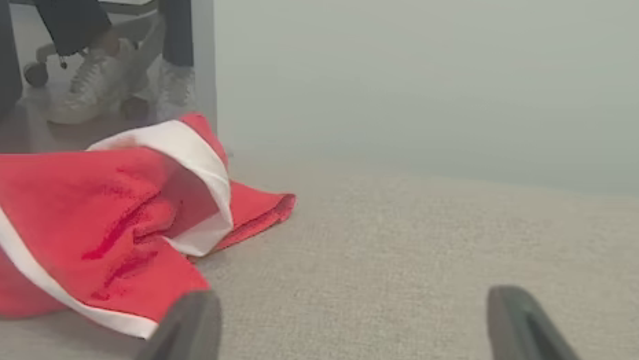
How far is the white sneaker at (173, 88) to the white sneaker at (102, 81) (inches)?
Approx. 10 inches

